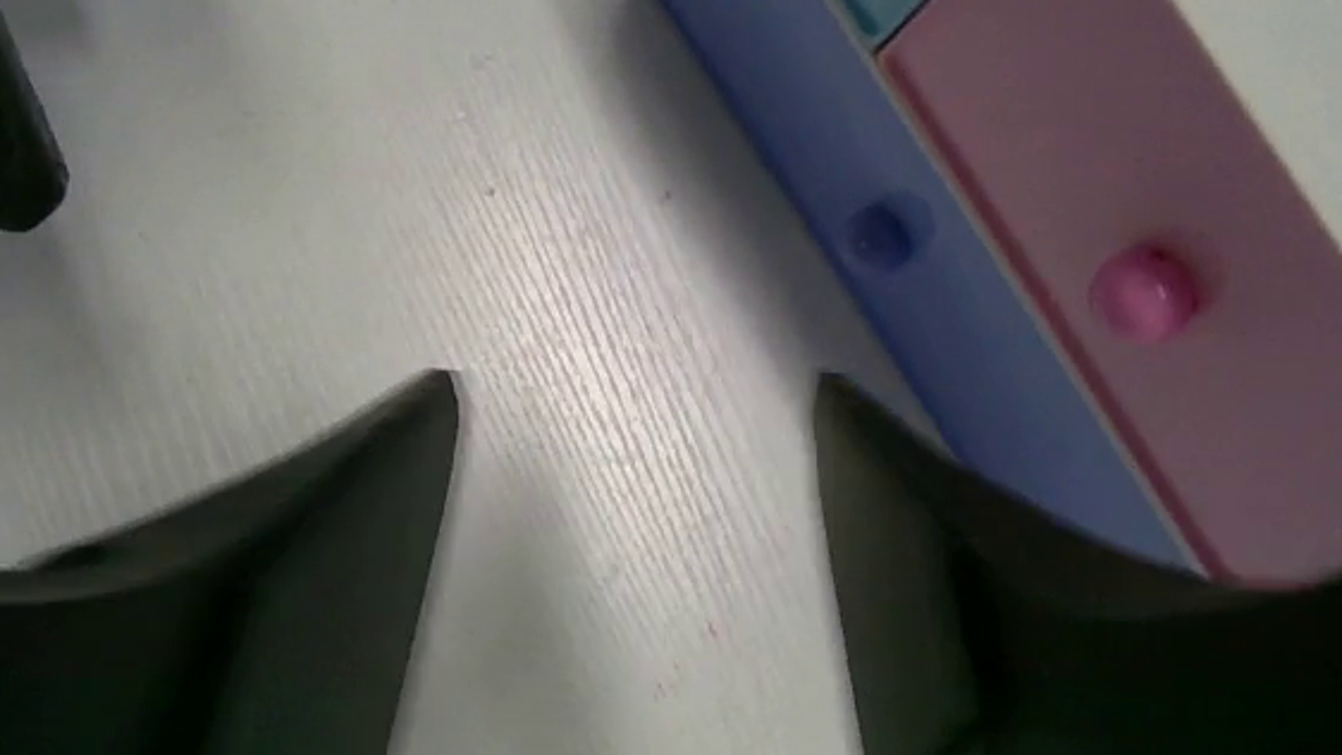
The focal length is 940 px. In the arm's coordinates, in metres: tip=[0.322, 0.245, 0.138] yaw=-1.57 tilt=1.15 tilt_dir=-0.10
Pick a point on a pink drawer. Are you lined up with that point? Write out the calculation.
Pink drawer: pixel (1281, 419)
Where the gripper would land, going straight down: (551, 455)
Offset right in the image ≈ 0.126 m
Offset up in the image ≈ 0.001 m
Image right, in the arm's axes = (cos(yaw), sin(yaw)) = (cos(-1.57), sin(-1.57)) = (0.001, -1.000)
Image up, in the arm's axes = (-sin(yaw), cos(yaw)) = (1.000, 0.001)
Move = offset right × image right + offset up × image up = 0.126 × (0.001, -1.000) + 0.001 × (1.000, 0.001) = (0.001, -0.126) m
New position = tip + move = (0.322, 0.245) + (0.001, -0.126) = (0.323, 0.119) m
Length of the move = √(0.001² + (-0.126)²) = 0.126 m
Lined up (within 0.02 m)? 0.126 ≥ 0.02, so no
